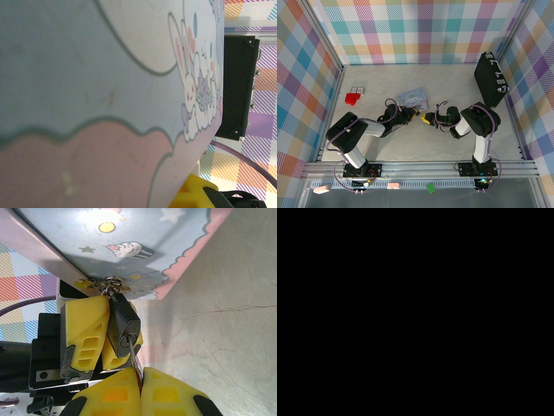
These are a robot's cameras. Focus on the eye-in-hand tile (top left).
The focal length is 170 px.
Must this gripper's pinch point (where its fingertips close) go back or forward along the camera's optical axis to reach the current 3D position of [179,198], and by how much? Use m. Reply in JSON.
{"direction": "back", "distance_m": 0.035}

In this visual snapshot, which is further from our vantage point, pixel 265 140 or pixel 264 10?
pixel 265 140

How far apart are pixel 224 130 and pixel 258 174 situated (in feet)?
0.908

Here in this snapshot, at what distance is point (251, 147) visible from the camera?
0.608 m

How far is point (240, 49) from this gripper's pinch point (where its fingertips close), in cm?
51.7

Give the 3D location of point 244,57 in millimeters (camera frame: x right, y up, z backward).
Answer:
(302, 131, -467)

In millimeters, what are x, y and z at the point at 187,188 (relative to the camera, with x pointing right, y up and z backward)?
(19, -31, -62)

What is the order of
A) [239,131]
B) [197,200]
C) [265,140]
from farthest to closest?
[265,140]
[239,131]
[197,200]

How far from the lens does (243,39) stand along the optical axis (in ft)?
1.552

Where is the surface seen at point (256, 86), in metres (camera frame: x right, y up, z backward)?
(0.458, 0.071, -0.643)

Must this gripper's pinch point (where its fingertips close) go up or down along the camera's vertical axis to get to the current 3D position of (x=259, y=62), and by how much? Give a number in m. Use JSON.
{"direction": "up", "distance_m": 0.199}

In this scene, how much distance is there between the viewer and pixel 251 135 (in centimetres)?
61.6

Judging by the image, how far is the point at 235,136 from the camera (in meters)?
0.455

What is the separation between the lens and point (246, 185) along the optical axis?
0.589 m

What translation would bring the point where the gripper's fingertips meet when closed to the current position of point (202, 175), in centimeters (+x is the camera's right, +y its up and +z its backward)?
(25.3, -23.5, -54.9)

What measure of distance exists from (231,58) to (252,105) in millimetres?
142

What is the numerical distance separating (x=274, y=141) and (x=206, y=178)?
10.61 inches

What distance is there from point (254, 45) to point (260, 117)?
0.956 feet

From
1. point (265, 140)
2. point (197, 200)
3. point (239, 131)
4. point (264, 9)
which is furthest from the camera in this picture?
point (265, 140)

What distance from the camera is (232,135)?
45.8 centimetres

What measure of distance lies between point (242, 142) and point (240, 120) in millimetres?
220

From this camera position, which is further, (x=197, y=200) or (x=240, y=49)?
(x=240, y=49)

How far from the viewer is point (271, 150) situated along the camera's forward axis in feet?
1.922

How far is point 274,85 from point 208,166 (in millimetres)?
390

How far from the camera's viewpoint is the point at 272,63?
0.638m

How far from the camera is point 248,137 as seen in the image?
2.025 feet
